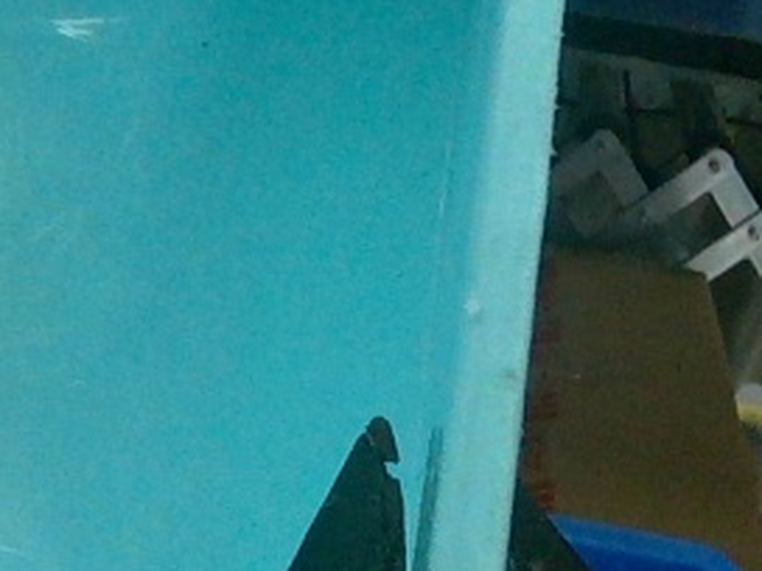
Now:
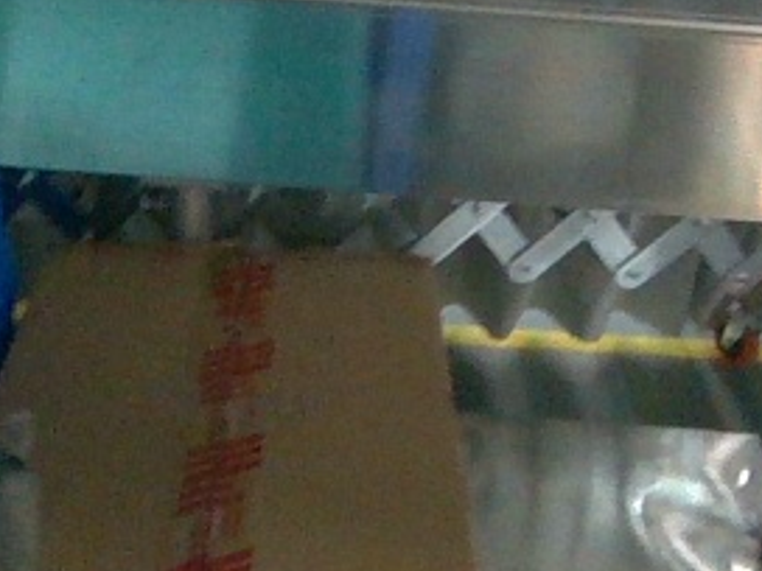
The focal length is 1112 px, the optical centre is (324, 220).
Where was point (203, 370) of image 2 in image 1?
hidden
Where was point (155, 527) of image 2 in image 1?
hidden
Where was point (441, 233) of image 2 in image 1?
[713, 254]
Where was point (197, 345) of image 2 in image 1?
hidden
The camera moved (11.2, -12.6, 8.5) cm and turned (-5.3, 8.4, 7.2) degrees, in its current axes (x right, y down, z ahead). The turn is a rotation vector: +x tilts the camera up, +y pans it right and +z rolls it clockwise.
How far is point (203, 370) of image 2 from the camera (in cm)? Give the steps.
Same point in image 1: hidden, so can't triangulate
Depth ≈ 91.6 cm
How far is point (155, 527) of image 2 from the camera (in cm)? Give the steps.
Same point in image 1: hidden, so can't triangulate
Depth ≈ 77.6 cm
